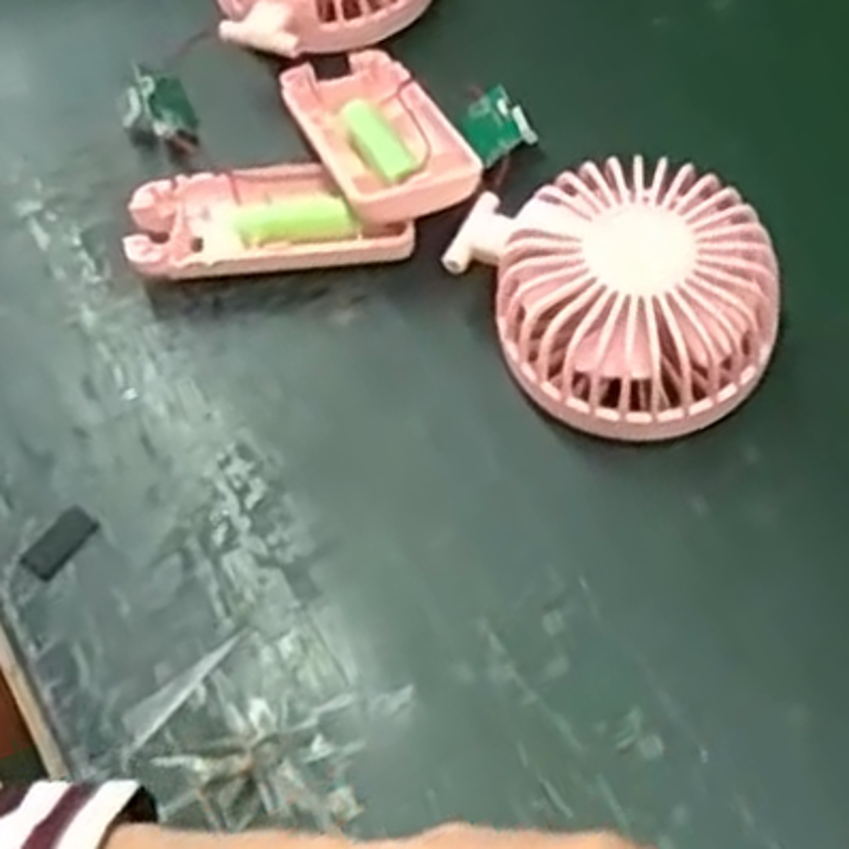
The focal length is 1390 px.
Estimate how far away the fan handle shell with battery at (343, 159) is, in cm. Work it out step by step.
Edges: (301, 63), (419, 219)
Real size ≈ 6.9 cm
Size in the image = √((419 - 301)² + (219 - 63)²) = 196 px
Distance = focal length · real size / size in the image = 1390 · 6.9 / 196 = 48.9 cm
